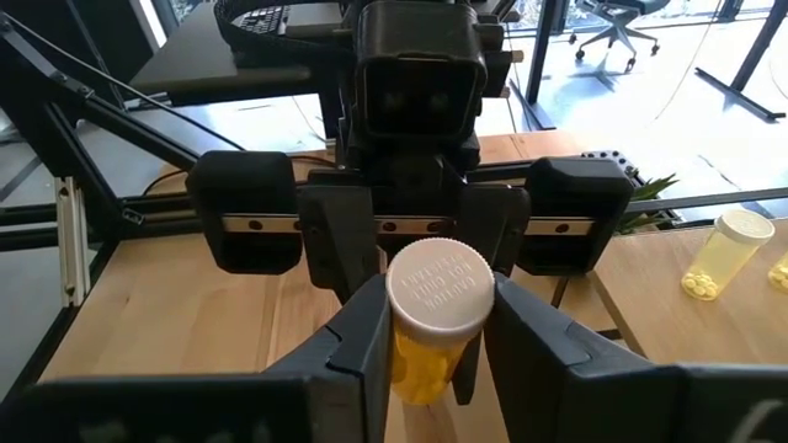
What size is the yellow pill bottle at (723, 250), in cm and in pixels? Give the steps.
Real size: about 6.5 cm
Endpoints: (686, 292), (756, 214)
Size in the image = sqrt((756 - 686)^2 + (292 - 214)^2) = 105 px
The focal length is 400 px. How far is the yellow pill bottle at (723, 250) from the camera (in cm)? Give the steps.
Depth = focal length * real size / size in the image = 400 * 6.5 / 105 = 24.8 cm
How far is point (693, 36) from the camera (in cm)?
327.3
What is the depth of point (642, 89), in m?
2.680
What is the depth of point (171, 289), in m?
0.473
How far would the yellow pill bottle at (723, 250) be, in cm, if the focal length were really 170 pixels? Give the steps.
Depth = focal length * real size / size in the image = 170 * 6.5 / 105 = 10.5 cm
